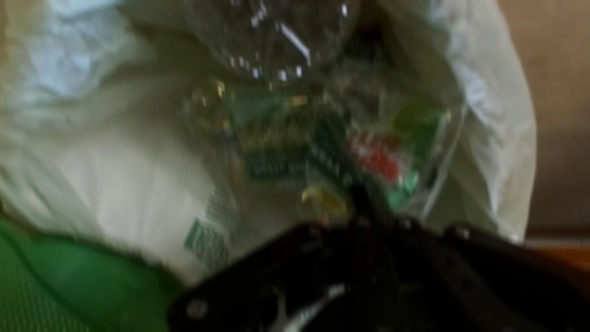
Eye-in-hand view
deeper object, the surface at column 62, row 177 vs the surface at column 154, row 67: The surface at column 154, row 67
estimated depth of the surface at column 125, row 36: 13.2 cm
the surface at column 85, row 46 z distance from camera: 11.7 cm
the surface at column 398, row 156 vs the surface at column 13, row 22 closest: The surface at column 13, row 22
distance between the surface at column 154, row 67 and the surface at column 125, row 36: 5.0 cm
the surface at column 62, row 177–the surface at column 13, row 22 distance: 6.6 cm
